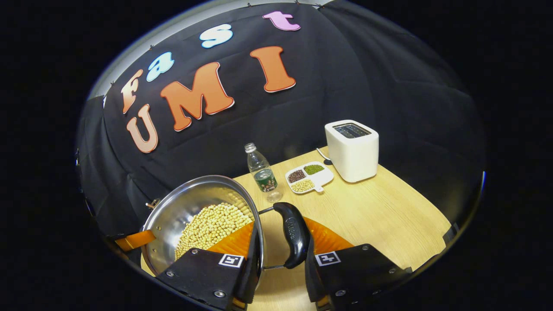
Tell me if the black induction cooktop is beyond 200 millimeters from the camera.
no black induction cooktop visible
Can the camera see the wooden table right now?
yes
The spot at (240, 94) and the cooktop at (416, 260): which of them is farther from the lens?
not in this picture
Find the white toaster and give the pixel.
(352, 148)
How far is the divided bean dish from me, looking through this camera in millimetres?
approx. 454 millimeters
